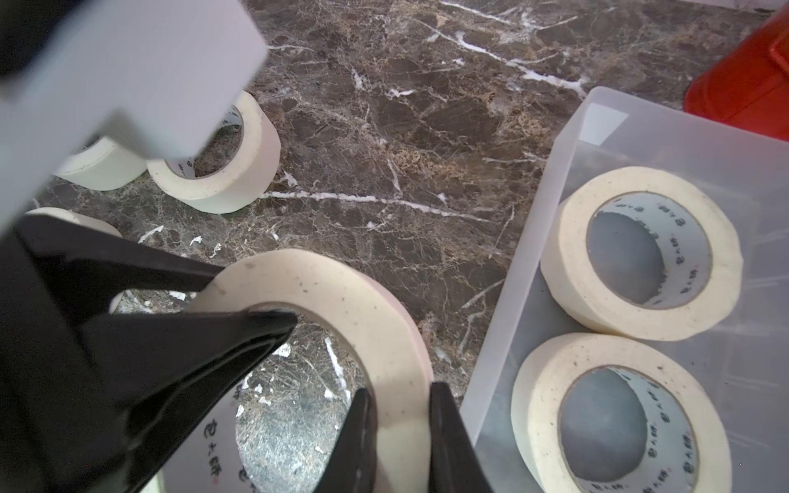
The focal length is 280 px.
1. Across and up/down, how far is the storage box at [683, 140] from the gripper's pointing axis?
To center the storage box at [683, 140] on the tool axis, the gripper moves 0.222 m right and 0.062 m up.
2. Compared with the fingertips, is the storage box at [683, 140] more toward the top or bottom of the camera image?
The storage box at [683, 140] is nearer the top of the camera image than the fingertips.
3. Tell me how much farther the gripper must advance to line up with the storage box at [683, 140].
For the fingertips to be even with the storage box at [683, 140], the arm must advance 0.162 m.
